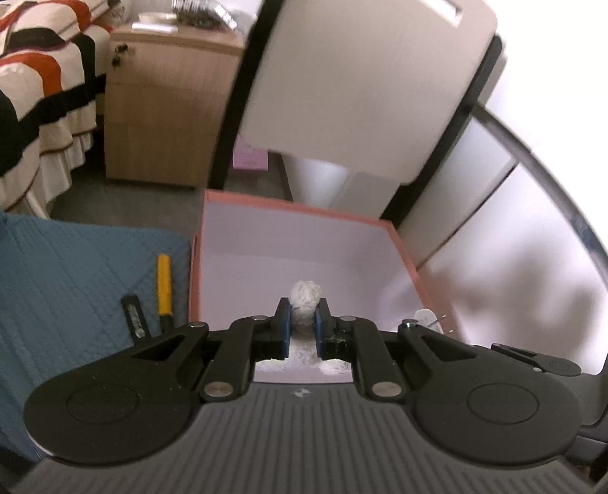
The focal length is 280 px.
How far away does the pink bag near (249, 155) sit from the point where this was shot? A rough figure will do.
The pink bag near (249, 155) has a depth from the camera of 1129 millimetres.
Give me the depth of the white plush toy near (305, 297). A rough figure will do.
The white plush toy near (305, 297) appears at a camera distance of 136 millimetres.
farther from camera: the pink-rimmed box near (297, 206) or the wooden nightstand near (159, 114)?
In this photo, of the pink-rimmed box near (297, 206) and the wooden nightstand near (159, 114), the more distant one is the wooden nightstand.
Depth to the blue quilt near (76, 274), please. A rough figure will do.
The z-distance from the camera to the blue quilt near (76, 274) is 304 millimetres.
I want the one farther from the camera, the spot at pixel (243, 152) or the spot at pixel (470, 213).
Between the spot at pixel (470, 213) and the spot at pixel (243, 152), the one that lies farther from the camera is the spot at pixel (243, 152).
quick check: the spot at pixel (545, 241) or the spot at pixel (454, 97) closer to cam?
Of the spot at pixel (454, 97) and the spot at pixel (545, 241), the one nearer the lens is the spot at pixel (545, 241).
